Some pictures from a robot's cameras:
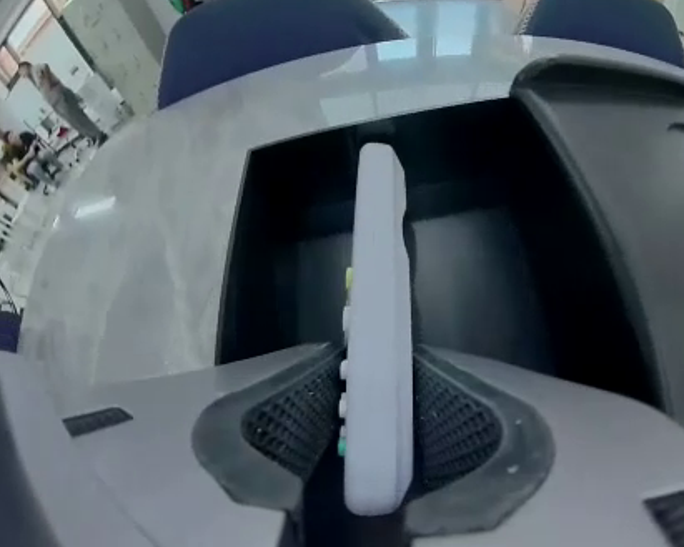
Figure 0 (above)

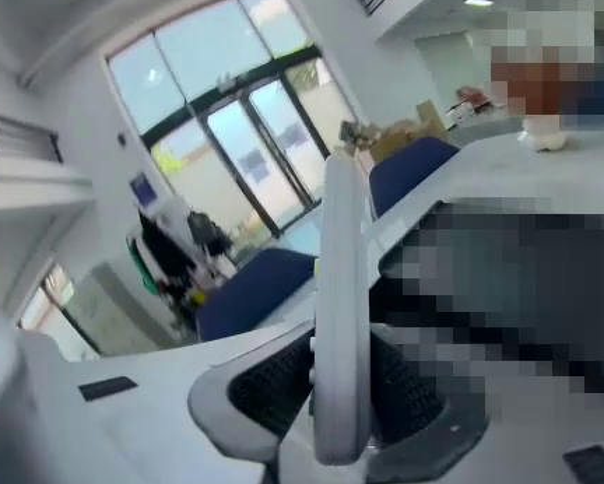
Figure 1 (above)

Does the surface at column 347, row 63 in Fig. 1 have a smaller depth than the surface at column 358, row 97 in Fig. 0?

nope

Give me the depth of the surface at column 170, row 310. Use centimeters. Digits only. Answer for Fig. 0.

15.4

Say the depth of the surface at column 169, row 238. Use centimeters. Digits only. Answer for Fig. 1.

305.3

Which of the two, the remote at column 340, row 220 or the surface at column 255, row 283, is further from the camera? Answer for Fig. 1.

surface at column 255, row 283

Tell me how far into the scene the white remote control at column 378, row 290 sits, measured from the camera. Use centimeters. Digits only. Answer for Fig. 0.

10.0

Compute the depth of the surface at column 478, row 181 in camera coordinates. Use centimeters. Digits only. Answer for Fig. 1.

34.2

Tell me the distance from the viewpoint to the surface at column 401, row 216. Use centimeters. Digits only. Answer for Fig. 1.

44.2

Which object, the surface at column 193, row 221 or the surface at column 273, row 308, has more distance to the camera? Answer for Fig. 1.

surface at column 193, row 221

